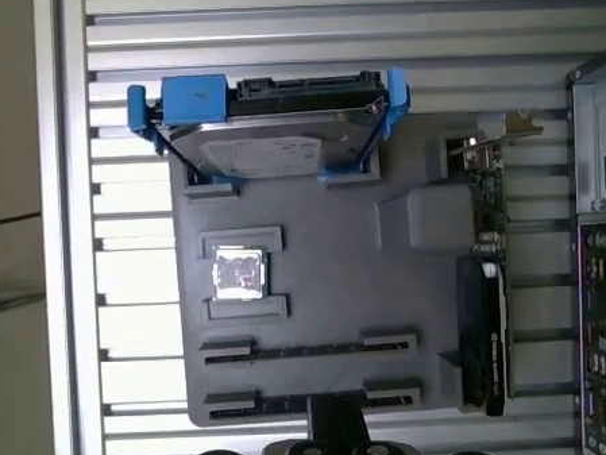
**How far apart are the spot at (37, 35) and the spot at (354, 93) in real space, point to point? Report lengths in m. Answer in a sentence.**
As the crow flies, the spot at (37, 35) to the spot at (354, 93) is 0.268 meters.

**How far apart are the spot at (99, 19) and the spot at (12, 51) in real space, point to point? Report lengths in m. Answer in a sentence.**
As the crow flies, the spot at (99, 19) to the spot at (12, 51) is 0.971 meters.

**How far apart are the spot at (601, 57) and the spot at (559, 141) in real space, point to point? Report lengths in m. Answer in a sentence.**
As the crow flies, the spot at (601, 57) to the spot at (559, 141) is 0.063 meters.

